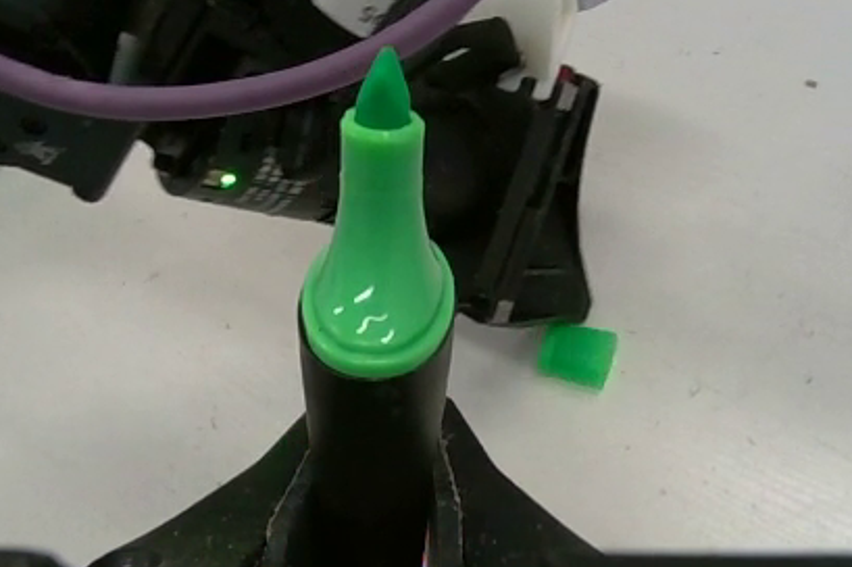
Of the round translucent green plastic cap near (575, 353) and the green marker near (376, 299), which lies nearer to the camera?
The green marker, it seems.

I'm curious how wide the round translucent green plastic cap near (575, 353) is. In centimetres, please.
Around 3.2 cm, I'd say.

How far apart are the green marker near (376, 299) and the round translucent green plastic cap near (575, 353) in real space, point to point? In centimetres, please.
The distance is about 29.4 cm.

